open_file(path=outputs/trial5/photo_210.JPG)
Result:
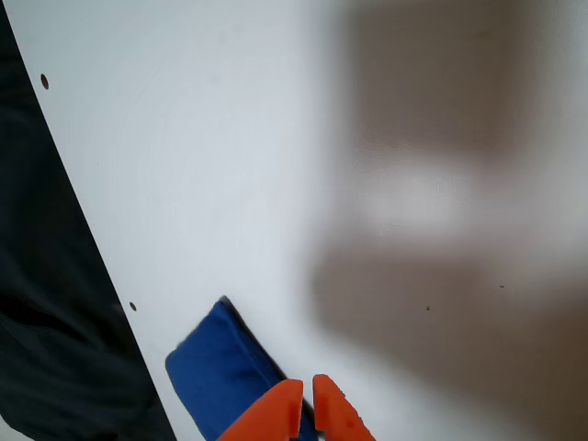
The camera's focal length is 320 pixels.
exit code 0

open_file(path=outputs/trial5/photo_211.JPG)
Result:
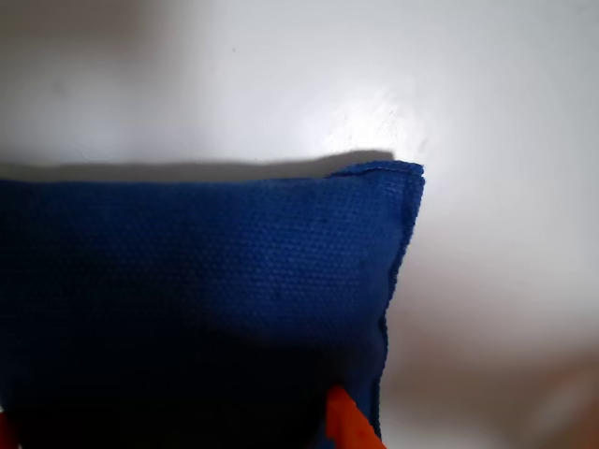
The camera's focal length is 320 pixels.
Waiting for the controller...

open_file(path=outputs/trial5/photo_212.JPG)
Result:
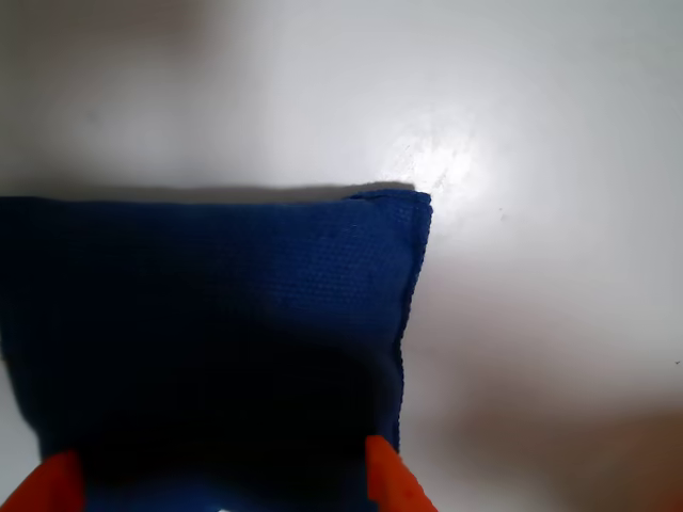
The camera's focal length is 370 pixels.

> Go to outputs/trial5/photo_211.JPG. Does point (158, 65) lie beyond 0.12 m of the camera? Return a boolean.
False
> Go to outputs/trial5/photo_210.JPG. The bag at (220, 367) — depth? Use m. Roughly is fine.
0.17 m.
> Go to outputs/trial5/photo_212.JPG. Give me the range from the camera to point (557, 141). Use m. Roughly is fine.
0.09 m.
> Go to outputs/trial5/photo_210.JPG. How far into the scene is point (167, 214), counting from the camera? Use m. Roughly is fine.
0.16 m.
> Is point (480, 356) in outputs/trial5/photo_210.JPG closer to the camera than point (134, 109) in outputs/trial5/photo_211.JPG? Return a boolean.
False
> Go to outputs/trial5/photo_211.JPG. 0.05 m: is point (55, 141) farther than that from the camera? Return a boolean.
True
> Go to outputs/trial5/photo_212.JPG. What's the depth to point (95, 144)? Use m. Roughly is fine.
0.08 m.
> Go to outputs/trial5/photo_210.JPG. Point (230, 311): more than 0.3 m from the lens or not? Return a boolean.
False
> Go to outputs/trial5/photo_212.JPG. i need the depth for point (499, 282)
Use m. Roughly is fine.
0.10 m.
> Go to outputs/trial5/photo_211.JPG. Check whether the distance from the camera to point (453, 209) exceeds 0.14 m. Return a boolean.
False
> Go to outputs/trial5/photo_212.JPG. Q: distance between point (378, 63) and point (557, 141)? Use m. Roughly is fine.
0.05 m.
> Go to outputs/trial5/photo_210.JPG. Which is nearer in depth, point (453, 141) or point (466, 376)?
Point (453, 141).
